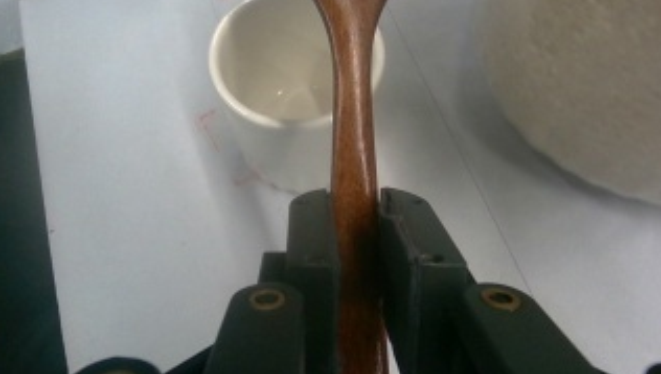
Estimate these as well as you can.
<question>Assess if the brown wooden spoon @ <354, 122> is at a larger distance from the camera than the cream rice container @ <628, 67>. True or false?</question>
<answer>False.</answer>
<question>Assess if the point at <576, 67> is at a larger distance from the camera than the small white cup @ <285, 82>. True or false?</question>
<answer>False.</answer>
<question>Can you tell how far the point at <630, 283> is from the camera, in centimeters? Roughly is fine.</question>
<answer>20 cm.</answer>
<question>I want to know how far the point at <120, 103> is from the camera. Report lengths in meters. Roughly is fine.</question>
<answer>0.24 m.</answer>
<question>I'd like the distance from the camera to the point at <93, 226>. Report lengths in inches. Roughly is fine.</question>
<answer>8 in.</answer>
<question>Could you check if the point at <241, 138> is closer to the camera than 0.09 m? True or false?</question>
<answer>False.</answer>
